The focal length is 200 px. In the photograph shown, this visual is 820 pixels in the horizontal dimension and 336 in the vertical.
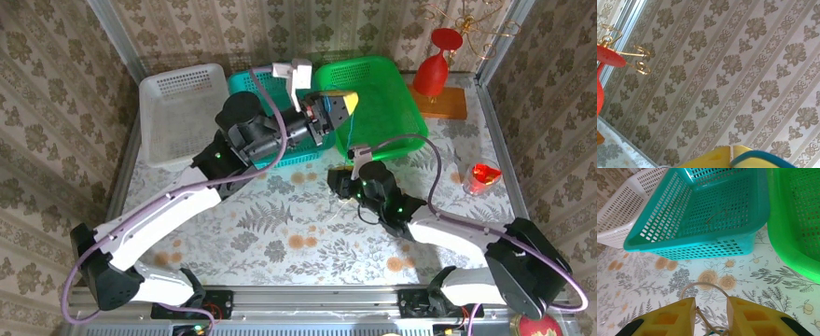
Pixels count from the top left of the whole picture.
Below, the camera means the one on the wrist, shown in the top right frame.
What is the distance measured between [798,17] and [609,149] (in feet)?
2.324

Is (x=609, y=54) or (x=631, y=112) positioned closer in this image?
(x=609, y=54)

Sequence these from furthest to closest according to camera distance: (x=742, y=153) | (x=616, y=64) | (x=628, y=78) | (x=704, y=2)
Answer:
(x=628, y=78) → (x=704, y=2) → (x=616, y=64) → (x=742, y=153)

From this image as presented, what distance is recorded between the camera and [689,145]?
28.64 inches

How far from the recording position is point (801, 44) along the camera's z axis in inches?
22.38

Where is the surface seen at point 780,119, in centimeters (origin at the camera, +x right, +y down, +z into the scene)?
(22.6, 11.2, 61.2)

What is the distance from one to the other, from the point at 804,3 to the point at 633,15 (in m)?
0.561

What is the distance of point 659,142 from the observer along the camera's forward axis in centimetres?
76.7

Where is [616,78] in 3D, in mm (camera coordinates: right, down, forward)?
(-345, -22, 801)

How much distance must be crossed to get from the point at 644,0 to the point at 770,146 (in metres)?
0.646

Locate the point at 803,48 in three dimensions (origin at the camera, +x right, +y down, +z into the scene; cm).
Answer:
(28.0, -10.4, 56.8)

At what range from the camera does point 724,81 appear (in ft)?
2.162

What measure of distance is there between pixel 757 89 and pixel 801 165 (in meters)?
0.276

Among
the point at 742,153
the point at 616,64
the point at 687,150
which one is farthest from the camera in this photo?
the point at 687,150

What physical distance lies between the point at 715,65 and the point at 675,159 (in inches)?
14.75

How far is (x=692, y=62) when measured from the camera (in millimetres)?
688

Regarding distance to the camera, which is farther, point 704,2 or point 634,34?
point 634,34

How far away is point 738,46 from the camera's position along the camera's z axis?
63.1 centimetres

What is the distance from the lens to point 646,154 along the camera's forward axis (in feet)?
2.609

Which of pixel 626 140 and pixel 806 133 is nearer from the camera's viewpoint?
pixel 806 133

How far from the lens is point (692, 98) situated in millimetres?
702

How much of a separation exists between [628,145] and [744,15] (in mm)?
583

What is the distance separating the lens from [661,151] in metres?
0.770
